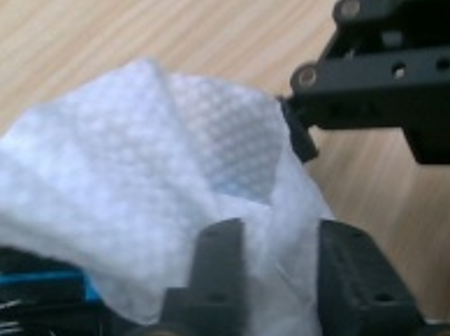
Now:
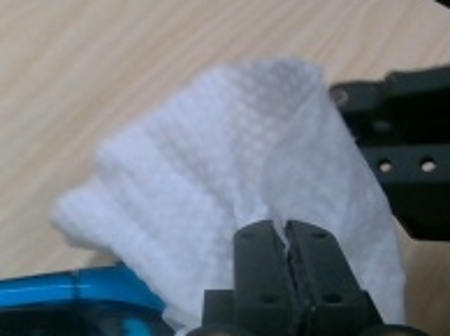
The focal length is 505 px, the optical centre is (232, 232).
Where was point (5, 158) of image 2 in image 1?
out of view
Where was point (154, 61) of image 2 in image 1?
out of view
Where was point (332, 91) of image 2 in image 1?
moved
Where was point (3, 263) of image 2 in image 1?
hidden
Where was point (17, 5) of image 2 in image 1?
out of view
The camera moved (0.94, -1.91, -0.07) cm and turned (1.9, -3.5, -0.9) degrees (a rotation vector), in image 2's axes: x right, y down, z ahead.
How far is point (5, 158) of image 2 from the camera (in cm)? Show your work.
Same point in image 1: out of view, so can't triangulate
Estimated depth ~ 17.2 cm
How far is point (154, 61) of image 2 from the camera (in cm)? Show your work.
Same point in image 1: out of view, so can't triangulate
Estimated depth ~ 21.4 cm
